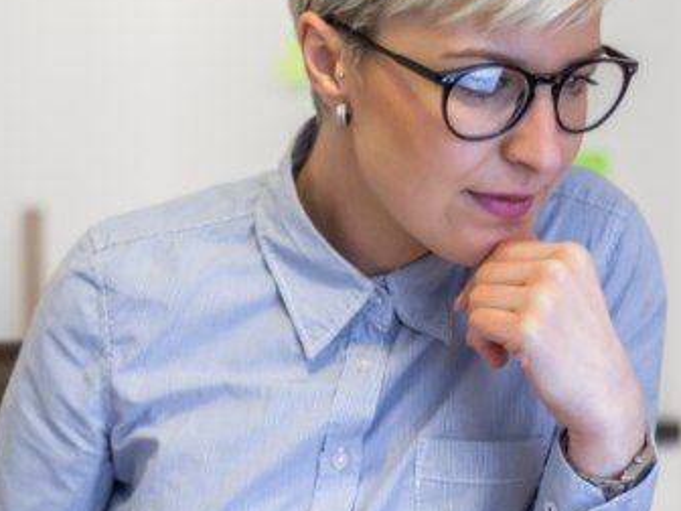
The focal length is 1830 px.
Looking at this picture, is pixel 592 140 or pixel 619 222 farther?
pixel 592 140

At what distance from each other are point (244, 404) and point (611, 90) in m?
1.70

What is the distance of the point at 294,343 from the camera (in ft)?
5.02

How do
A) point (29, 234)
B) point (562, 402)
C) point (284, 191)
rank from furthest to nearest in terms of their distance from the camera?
point (29, 234)
point (284, 191)
point (562, 402)

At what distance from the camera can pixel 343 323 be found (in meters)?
1.52

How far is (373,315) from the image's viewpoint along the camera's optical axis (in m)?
1.52

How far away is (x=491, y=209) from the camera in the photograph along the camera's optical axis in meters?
1.41

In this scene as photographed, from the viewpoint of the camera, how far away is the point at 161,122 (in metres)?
3.25

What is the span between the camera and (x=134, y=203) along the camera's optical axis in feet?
10.6

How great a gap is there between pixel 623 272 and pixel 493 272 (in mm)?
202

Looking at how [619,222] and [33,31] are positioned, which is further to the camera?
[33,31]

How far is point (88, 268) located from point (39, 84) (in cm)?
173

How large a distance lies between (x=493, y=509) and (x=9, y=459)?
0.40 m

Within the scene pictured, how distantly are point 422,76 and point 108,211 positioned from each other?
1.89m

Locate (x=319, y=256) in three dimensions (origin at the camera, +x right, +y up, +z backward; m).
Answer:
(-0.02, 0.00, -1.53)

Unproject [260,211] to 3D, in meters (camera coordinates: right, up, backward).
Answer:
(-0.07, 0.04, -1.59)

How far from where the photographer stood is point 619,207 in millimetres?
1577

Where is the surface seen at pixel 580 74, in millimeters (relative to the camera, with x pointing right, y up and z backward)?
(182, 138, -1400)

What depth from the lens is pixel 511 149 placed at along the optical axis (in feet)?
4.52

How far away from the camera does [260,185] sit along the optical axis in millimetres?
1642

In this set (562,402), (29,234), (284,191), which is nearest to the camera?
(562,402)

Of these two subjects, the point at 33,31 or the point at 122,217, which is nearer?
the point at 122,217

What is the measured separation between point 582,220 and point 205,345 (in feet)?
1.10
